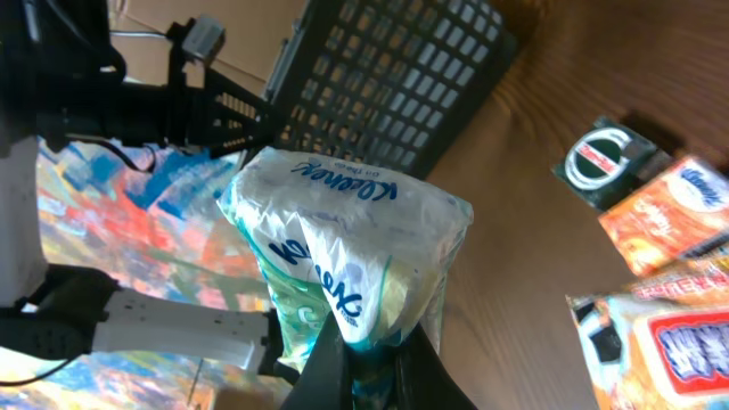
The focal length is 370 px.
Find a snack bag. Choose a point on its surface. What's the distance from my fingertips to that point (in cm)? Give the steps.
Where the fingertips would meet: at (360, 339), depth ≈ 9.5 cm
Snack bag: at (672, 216), depth ≈ 24.0 cm
Ahead = object depth - fingertip depth = 24.0 - 9.5 = 14.5 cm
Right of the fingertips ≈ 20.4 cm
Down from the fingertips ≈ -2.6 cm
Straight-line distance = √(ahead² + right² + down²) = √(14.5² + 20.4² + (-2.6)²) = 25.2 cm
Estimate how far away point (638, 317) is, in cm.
22.2
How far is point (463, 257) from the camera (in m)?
0.458
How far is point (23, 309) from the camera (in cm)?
40.6
